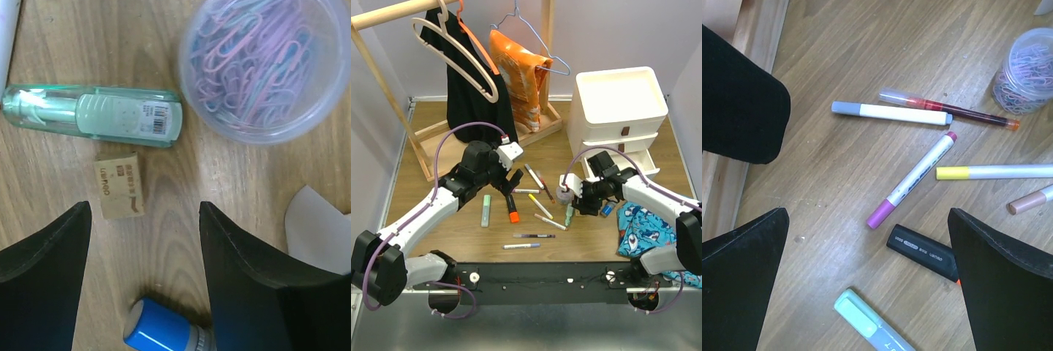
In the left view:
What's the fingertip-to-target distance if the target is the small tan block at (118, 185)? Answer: It's 0.025 meters.
